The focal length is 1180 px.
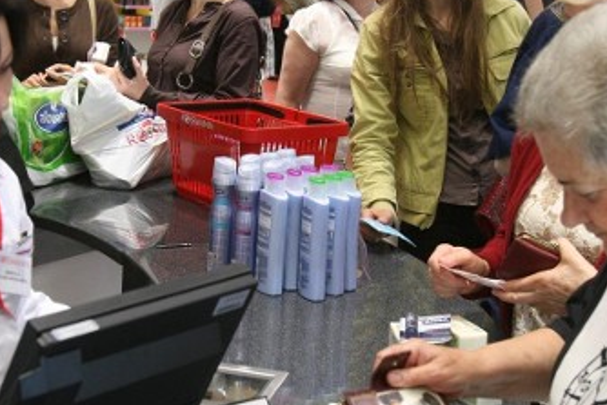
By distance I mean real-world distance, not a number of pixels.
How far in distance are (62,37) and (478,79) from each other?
181 cm

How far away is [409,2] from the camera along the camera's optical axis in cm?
336

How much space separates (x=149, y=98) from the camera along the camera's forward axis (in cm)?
398

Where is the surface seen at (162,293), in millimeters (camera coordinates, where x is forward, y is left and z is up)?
(1493, 179, -116)

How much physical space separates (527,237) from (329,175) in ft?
1.78

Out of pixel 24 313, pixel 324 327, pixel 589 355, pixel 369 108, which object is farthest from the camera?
pixel 369 108

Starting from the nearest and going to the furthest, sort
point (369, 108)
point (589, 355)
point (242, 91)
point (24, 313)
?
point (589, 355) < point (24, 313) < point (369, 108) < point (242, 91)

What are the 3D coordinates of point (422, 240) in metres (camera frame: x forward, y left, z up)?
(3.48, -0.35, -0.11)

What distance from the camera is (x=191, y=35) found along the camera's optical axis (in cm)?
418

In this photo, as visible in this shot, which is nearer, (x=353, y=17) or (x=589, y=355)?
(x=589, y=355)

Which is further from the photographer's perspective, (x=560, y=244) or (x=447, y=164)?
(x=447, y=164)

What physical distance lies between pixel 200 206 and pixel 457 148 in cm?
80

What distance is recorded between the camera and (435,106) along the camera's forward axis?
132 inches

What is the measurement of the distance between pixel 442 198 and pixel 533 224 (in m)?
0.96

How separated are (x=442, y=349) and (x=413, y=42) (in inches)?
56.7

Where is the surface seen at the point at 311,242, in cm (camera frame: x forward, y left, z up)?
(276, -2, -9)

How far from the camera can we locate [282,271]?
282 centimetres

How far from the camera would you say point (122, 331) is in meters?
1.43

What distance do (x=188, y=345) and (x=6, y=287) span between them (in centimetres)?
50

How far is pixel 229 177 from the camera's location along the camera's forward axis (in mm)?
2889

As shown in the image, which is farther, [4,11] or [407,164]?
[407,164]

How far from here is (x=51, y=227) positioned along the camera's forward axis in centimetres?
349

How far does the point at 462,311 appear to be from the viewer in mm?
2783
